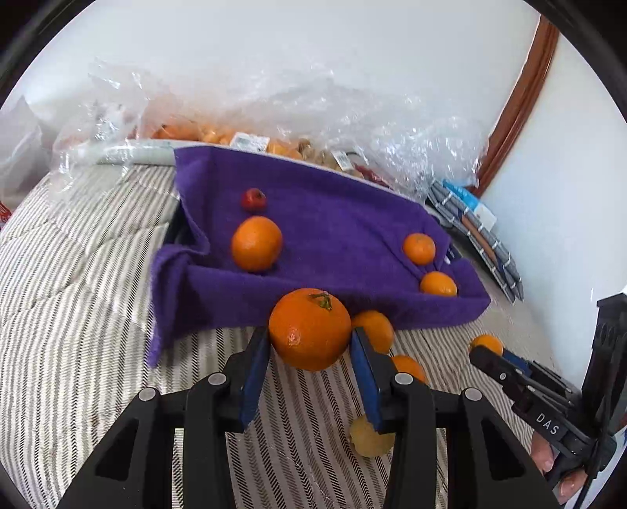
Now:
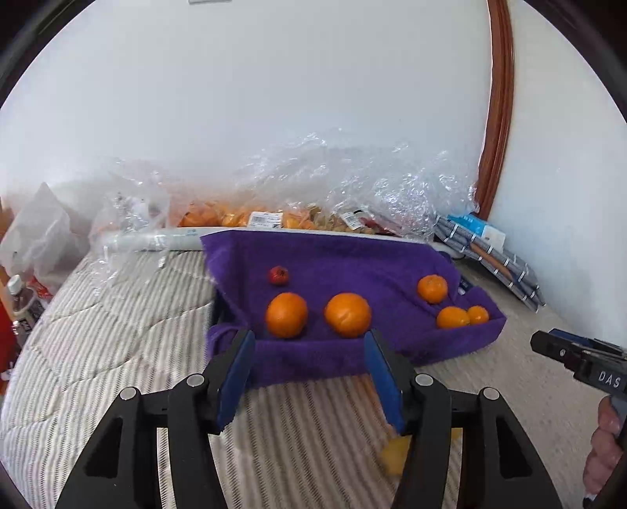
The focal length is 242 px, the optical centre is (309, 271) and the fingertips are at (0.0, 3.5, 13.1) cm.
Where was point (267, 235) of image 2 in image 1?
[249, 155]
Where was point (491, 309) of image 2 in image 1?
[477, 287]
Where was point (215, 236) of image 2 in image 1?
[190, 150]
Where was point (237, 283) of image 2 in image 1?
[204, 202]
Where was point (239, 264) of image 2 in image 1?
[211, 181]
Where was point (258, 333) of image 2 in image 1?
[219, 260]
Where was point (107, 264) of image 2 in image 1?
[66, 174]
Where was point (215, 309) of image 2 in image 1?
[173, 227]
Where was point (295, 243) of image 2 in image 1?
[278, 169]
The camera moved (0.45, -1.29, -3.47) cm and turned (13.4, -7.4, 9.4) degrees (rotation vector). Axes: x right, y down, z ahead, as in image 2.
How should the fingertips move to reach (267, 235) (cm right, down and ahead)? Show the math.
Match in image 1: (249, 155)
Lens distortion: too large to triangulate
Depth by eye ~ 32.6 cm
Right of the camera ~ -5.8 cm
Down from the camera ~ -5.0 cm
From the fingertips = (right, down, depth) - fingertips = (-5.8, -5.0, 32.6) - (0.0, 3.5, 13.1) = (-5.8, -8.5, 19.5) cm
Is that point where the fingertips would close? no
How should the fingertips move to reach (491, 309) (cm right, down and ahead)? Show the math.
Match in image 1: (477, 287)
Lens distortion: too large to triangulate
Depth by eye ~ 24.5 cm
Right of the camera ~ 23.6 cm
Down from the camera ~ 4.9 cm
From the fingertips = (right, down, depth) - fingertips = (23.6, 4.9, 24.5) - (0.0, 3.5, 13.1) = (23.6, 1.4, 11.4) cm
Is that point where the fingertips would close? no
